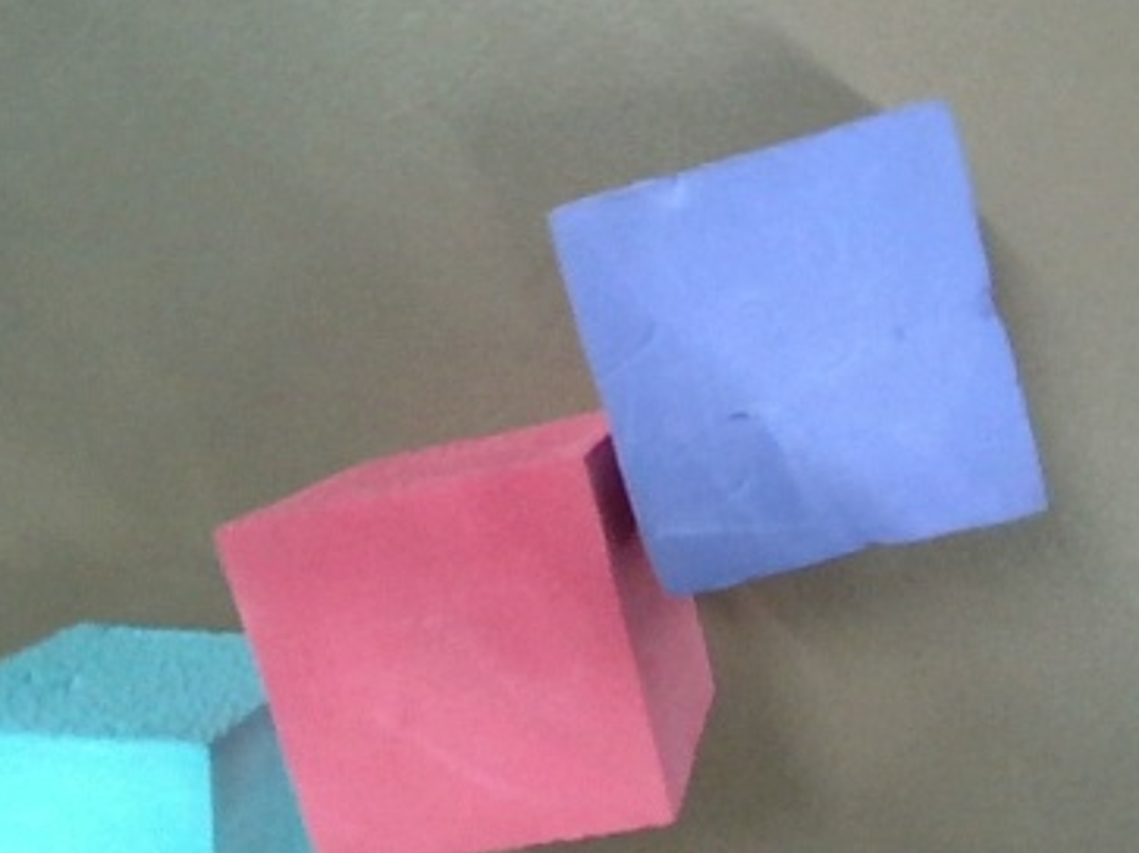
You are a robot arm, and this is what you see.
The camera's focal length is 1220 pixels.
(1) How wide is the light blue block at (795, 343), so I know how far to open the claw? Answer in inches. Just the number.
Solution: 2.2
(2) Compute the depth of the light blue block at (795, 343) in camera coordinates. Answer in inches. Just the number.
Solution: 6.8
